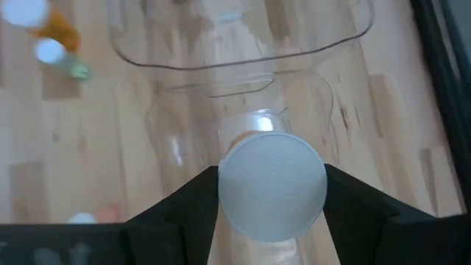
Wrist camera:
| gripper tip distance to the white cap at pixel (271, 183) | 0.015 m. |
